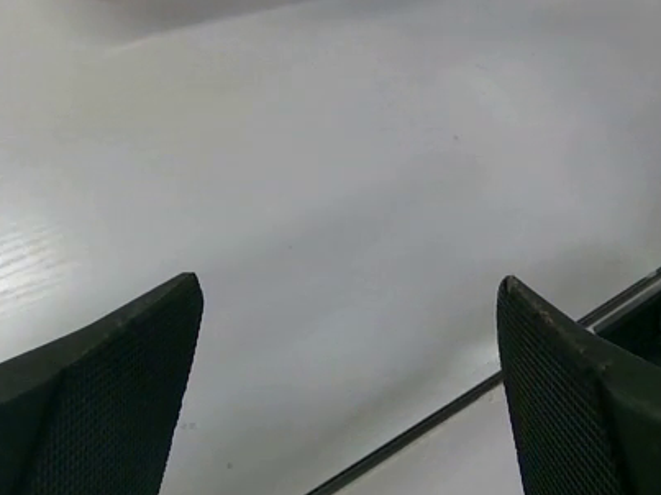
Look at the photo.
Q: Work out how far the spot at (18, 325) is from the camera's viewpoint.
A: About 0.40 meters.
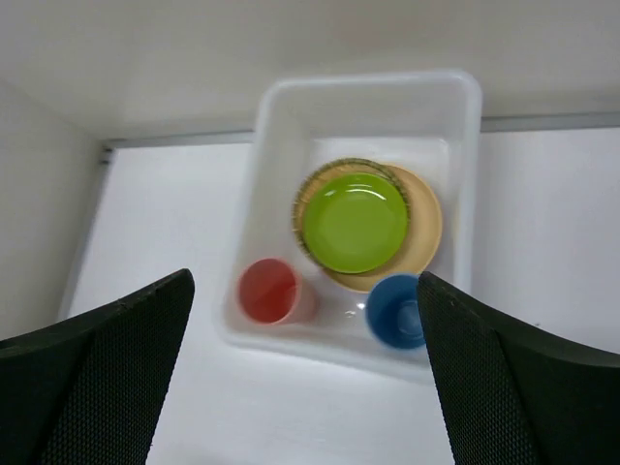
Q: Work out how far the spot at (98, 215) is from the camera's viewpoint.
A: About 0.78 meters.
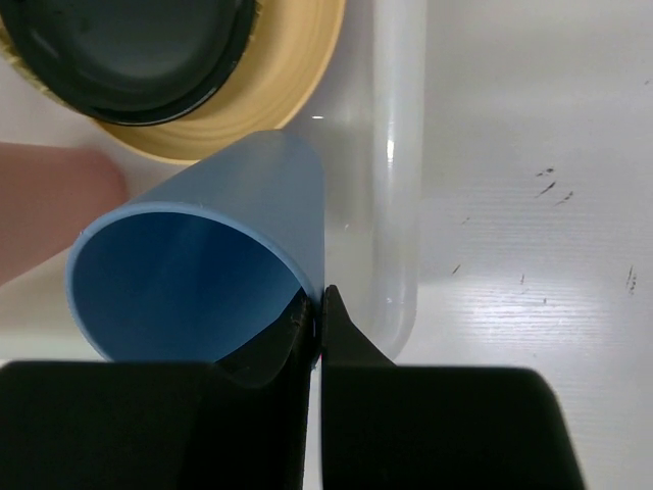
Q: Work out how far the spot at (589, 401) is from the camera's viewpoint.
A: About 0.30 meters.
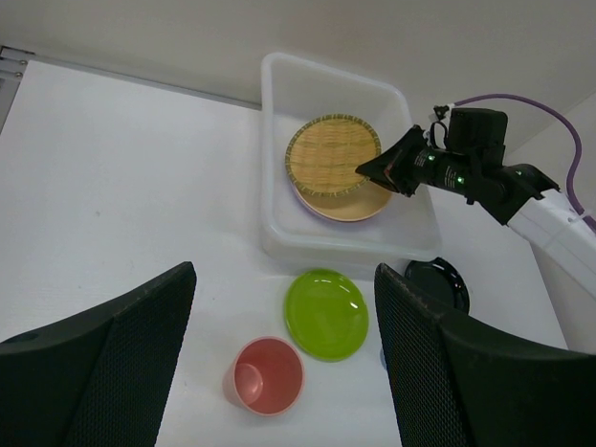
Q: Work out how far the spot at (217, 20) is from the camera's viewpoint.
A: About 0.63 meters.
